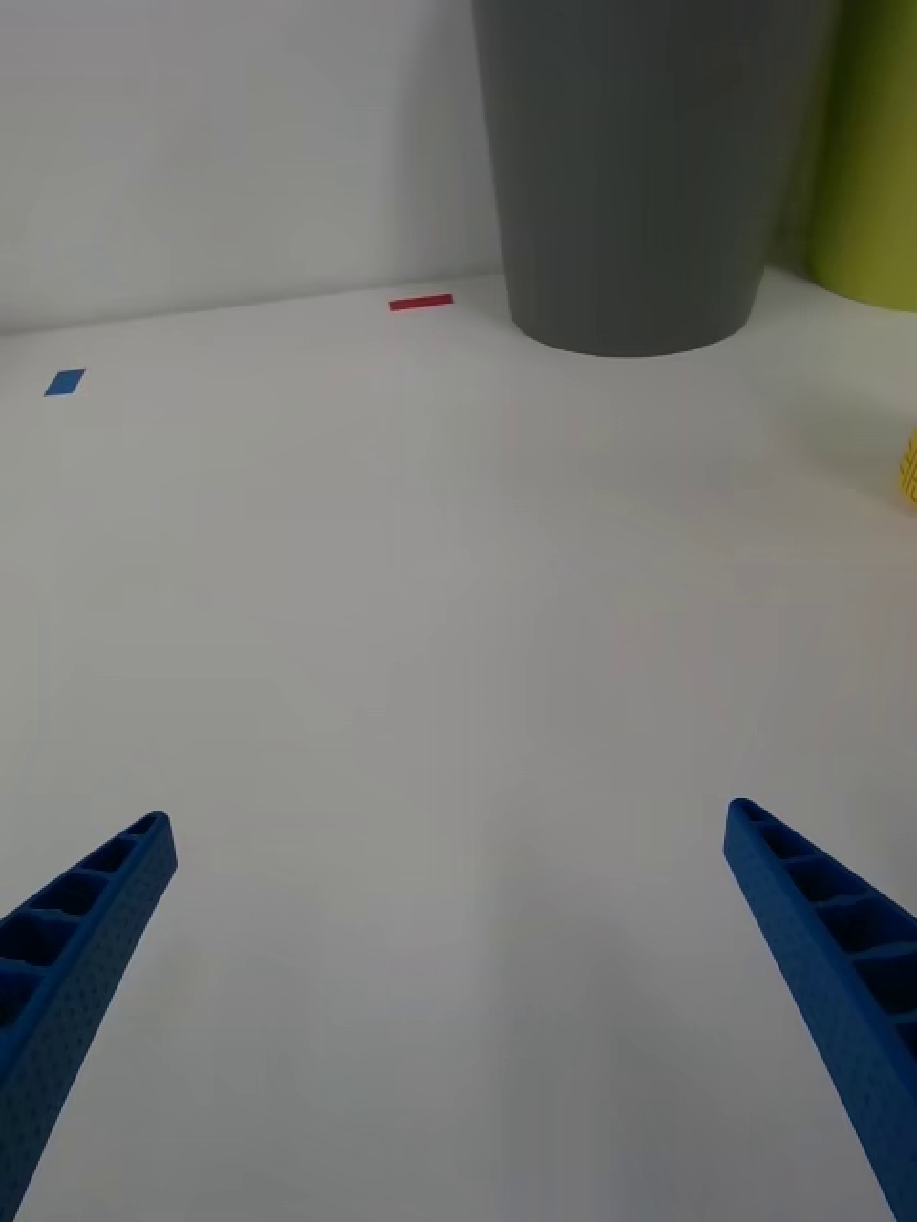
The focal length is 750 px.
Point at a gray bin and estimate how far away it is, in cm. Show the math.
Position in the image: (629, 176)
Edges: (495, 177), (786, 177)
Size in the image = 786 − 495 = 291 px
Actual size ≈ 15.7 cm
Distance from the camera = focal length × actual size / size in the image = 750 × 15.7 / 291 = 40.5 cm
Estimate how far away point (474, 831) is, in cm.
20.9
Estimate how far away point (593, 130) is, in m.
0.36
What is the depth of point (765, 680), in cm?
24.3
